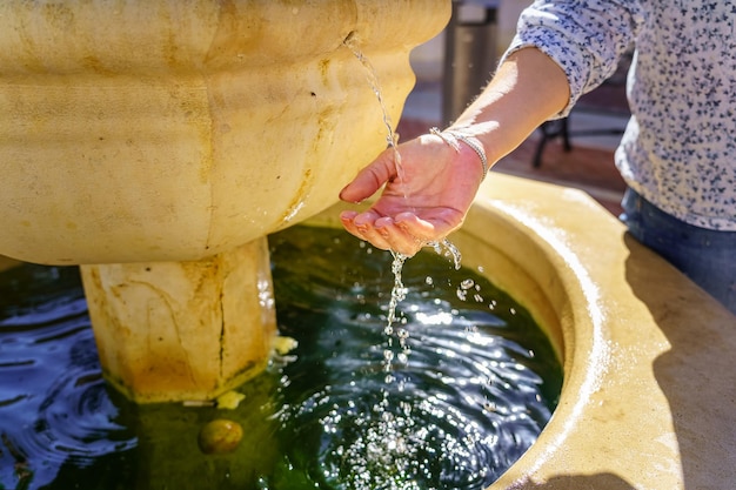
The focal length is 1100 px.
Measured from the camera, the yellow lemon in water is 1.26 meters away.
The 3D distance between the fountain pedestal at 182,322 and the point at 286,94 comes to 0.37 meters.
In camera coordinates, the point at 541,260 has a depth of 1.46 meters.
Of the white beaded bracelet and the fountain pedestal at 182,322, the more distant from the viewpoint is the fountain pedestal.
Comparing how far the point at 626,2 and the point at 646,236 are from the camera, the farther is the point at 646,236.
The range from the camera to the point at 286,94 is 1.08 meters.
